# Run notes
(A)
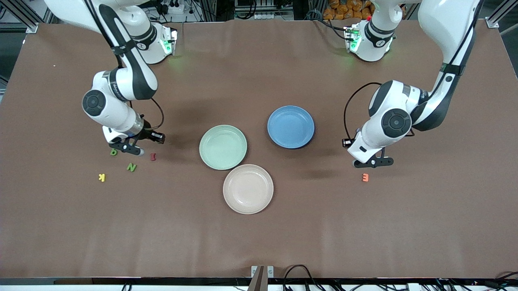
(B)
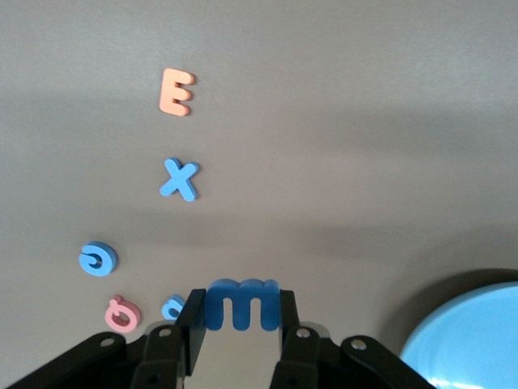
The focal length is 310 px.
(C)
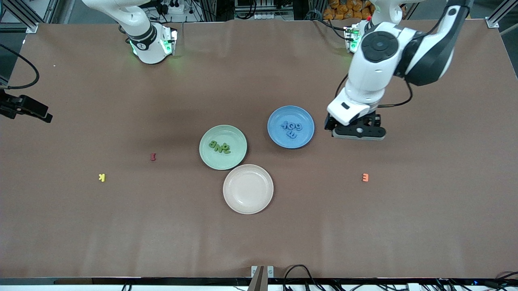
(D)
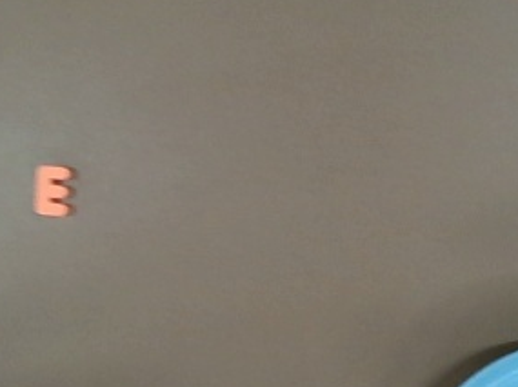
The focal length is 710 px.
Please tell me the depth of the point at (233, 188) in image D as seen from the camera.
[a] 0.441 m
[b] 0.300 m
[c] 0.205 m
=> [a] 0.441 m
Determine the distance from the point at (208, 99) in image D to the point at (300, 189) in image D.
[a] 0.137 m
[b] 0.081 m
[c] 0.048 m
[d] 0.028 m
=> [b] 0.081 m
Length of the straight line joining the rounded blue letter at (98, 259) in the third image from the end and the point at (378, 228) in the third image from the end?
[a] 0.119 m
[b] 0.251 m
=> [b] 0.251 m
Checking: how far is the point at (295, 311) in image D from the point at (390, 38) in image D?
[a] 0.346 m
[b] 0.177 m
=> [b] 0.177 m
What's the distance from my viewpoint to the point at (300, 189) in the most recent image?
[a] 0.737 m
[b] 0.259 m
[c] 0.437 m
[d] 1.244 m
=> [c] 0.437 m
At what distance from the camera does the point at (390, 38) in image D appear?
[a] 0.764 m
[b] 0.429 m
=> [b] 0.429 m
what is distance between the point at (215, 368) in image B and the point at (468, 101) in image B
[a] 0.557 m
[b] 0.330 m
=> [b] 0.330 m
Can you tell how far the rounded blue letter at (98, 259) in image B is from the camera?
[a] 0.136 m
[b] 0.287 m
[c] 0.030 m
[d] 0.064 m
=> [b] 0.287 m
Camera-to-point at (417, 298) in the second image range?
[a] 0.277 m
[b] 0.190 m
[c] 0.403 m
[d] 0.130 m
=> [a] 0.277 m
